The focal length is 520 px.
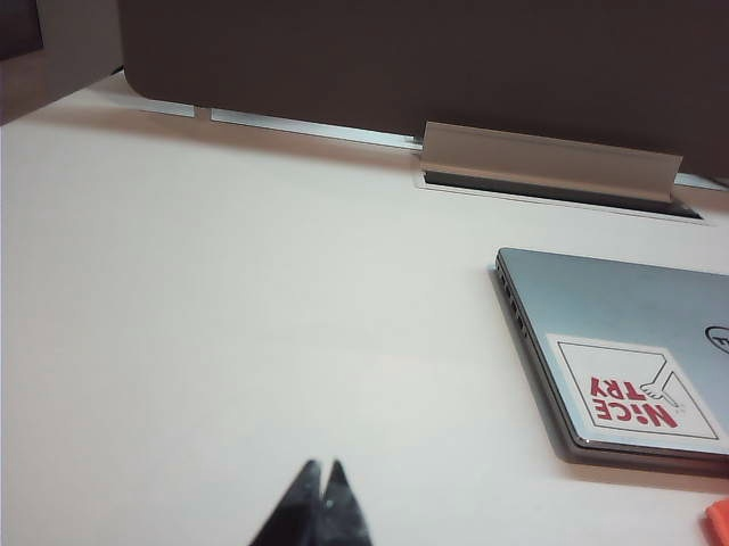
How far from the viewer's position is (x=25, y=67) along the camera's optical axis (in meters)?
3.442

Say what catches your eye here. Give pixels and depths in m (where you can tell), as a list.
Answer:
- white-and-red sticker (632, 398): 0.330 m
- rag (718, 524)

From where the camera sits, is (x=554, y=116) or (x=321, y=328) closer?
(x=321, y=328)

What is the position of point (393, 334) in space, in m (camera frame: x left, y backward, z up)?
(-0.014, -0.382, -0.045)

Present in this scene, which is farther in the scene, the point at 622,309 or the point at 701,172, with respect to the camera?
the point at 701,172

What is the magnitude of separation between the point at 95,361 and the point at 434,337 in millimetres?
227

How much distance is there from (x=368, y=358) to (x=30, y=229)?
31.5 centimetres

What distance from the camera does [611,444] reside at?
29.5 centimetres

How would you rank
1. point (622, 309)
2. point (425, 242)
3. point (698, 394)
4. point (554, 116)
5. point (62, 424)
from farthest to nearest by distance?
point (554, 116) > point (425, 242) > point (622, 309) > point (698, 394) > point (62, 424)

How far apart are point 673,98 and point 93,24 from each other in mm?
3560

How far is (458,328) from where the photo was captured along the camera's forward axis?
40.1 centimetres

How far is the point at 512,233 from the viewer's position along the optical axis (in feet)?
1.873

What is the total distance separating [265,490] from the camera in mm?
259

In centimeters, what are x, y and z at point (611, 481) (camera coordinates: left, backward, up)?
(-13.3, -29.3, -11.7)

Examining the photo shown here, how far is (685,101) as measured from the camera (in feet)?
2.400

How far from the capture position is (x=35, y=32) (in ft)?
11.218

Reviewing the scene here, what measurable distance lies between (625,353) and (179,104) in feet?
2.278

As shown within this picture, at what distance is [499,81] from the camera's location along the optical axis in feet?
2.357
